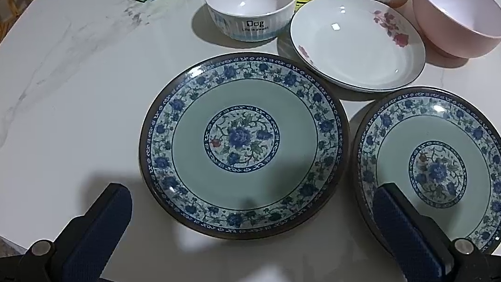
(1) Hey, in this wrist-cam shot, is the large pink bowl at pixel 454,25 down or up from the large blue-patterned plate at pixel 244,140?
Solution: Up
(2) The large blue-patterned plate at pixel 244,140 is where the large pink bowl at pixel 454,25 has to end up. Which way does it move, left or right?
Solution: Left
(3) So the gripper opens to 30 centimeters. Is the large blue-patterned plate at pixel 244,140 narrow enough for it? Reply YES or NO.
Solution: YES
